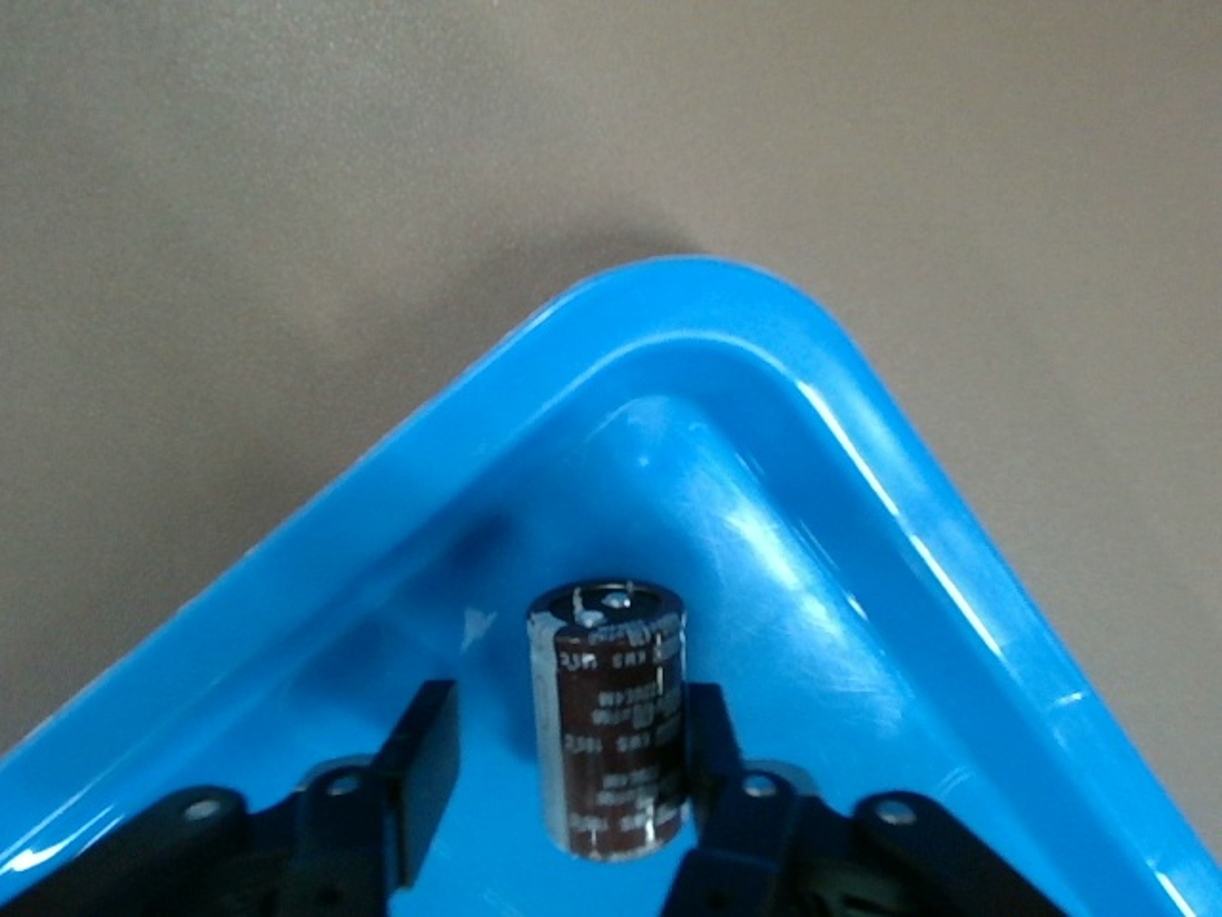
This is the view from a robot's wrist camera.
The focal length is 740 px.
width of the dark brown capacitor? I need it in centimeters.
Probably around 2.7 cm.

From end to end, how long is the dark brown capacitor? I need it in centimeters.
I'd say 5.1 cm.

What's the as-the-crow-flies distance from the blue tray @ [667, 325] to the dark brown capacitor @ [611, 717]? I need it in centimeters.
Close to 6.8 cm.

